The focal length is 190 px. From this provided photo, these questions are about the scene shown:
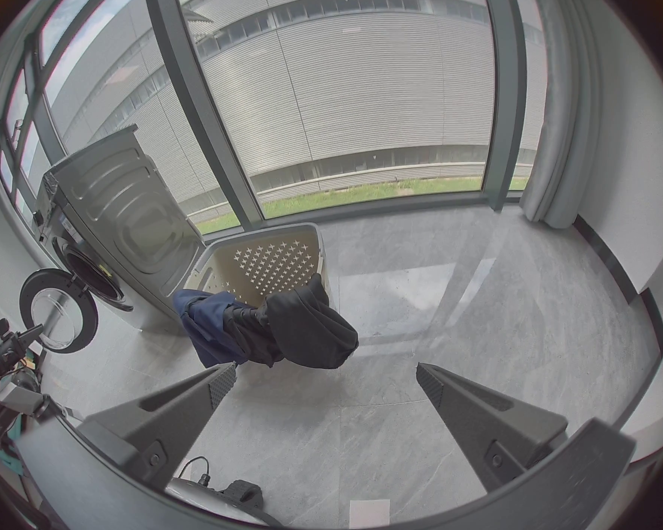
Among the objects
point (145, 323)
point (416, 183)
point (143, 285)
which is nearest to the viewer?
point (143, 285)

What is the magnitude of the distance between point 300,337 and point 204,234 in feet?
4.40

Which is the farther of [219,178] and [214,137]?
[219,178]

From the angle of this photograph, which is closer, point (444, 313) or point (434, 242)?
point (444, 313)

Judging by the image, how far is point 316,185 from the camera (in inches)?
42.07

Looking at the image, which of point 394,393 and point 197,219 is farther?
point 197,219

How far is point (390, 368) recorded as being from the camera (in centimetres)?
55.1

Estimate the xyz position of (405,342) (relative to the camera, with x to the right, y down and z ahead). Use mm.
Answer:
(246, 255, 600)

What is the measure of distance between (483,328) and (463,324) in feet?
0.26

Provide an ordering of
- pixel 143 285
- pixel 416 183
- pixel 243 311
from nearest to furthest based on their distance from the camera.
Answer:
pixel 243 311, pixel 143 285, pixel 416 183

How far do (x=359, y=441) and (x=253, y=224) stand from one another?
3.707 ft

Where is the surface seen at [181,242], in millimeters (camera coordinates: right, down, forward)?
(-630, -95, 684)

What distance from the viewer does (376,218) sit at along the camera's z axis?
1093mm

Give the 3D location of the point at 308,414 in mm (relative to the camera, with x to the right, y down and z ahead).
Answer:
(-66, 451, 490)

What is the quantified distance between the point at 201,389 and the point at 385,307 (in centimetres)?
70.0

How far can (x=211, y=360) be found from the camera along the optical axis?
474 mm

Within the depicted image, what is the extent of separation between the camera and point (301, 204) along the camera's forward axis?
3.793 feet

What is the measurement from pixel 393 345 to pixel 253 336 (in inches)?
17.40

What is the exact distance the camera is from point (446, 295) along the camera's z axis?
684mm

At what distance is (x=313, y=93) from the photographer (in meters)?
0.70

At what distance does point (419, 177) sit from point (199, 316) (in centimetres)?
122.1

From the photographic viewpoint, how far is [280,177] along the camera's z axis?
3.348 feet

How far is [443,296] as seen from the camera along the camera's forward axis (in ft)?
2.24
